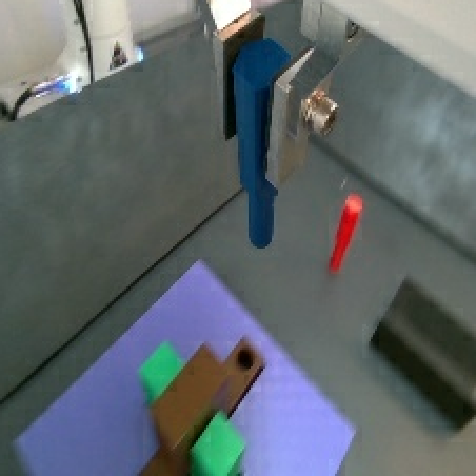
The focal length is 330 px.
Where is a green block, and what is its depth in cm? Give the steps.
Location: (220, 451)
Opposite edges: (196, 444), (243, 444)
Span in pixels = 243 - 196 = 47 px
True span: about 3.7 cm
Distance = focal length * true span / span in pixels = 330 * 3.7 / 47 = 26.0 cm
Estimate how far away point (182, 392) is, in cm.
25.9
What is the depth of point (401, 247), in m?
0.541
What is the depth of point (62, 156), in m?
0.410
